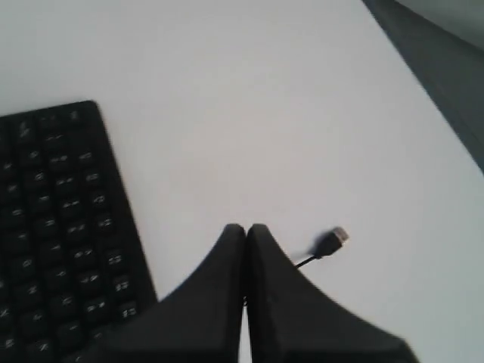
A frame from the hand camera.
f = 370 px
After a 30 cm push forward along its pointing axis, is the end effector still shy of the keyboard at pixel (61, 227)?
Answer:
nope
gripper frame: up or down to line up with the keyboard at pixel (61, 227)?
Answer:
down
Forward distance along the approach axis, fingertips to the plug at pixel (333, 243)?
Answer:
18.2 cm
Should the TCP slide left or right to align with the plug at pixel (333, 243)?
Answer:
right
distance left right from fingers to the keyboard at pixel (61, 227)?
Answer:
12.9 cm left
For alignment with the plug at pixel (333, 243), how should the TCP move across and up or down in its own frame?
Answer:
8.1 cm right / 10.4 cm down
